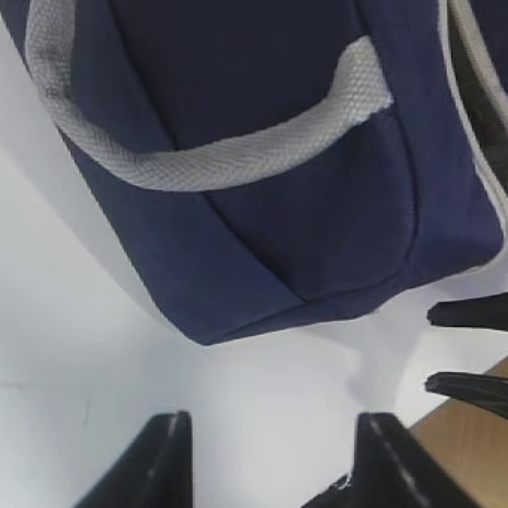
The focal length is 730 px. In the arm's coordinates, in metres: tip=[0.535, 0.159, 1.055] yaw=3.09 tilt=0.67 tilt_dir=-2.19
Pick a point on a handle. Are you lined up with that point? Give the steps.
Handle: at (256, 156)
Spot straight below the gripper: (56, 425)
Gap right in the picture ≈ 0.033 m
Gap up in the picture ≈ 0.087 m
Picture right, in the arm's axes = (cos(yaw), sin(yaw)) = (cos(3.09), sin(3.09)) = (-0.999, 0.052)
Picture up, in the arm's axes = (-sin(yaw), cos(yaw)) = (-0.052, -0.999)
Move = gap right × picture right + gap up × picture up = 0.033 × (-0.999, 0.052) + 0.087 × (-0.052, -0.999) = (-0.037, -0.085) m
Target = tip + move = (0.535, 0.159) + (-0.037, -0.085) = (0.498, 0.074) m
Distance to move = √((-0.037)² + (-0.085)²) = 0.093 m
Lined up (within 0.02 m)? 0.093 ≥ 0.02, so no
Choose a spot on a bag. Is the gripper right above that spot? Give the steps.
Bag: at (313, 129)
Spot straight below the gripper: (56, 425)
Gap right in the picture ≈ 0.041 m
Gap up in the picture ≈ 0.090 m
Picture right, in the arm's axes = (cos(yaw), sin(yaw)) = (cos(3.09), sin(3.09)) = (-0.999, 0.052)
Picture up, in the arm's axes = (-sin(yaw), cos(yaw)) = (-0.052, -0.999)
Move = gap right × picture right + gap up × picture up = 0.041 × (-0.999, 0.052) + 0.090 × (-0.052, -0.999) = (-0.046, -0.088) m
Target = tip + move = (0.535, 0.159) + (-0.046, -0.088) = (0.489, 0.071) m
Distance to move = √((-0.046)² + (-0.088)²) = 0.099 m
Lined up (within 0.02 m)? 0.099 ≥ 0.02, so no
